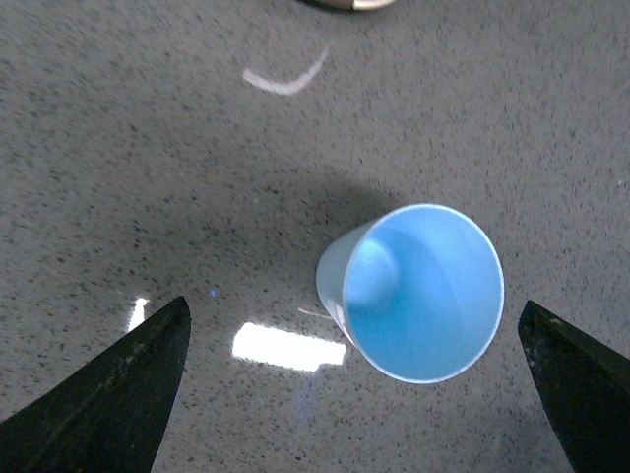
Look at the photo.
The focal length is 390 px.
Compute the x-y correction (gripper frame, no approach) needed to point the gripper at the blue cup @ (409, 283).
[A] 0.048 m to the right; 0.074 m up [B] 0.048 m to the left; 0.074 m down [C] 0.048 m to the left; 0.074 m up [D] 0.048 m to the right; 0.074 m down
D

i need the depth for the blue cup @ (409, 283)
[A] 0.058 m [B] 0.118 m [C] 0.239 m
C

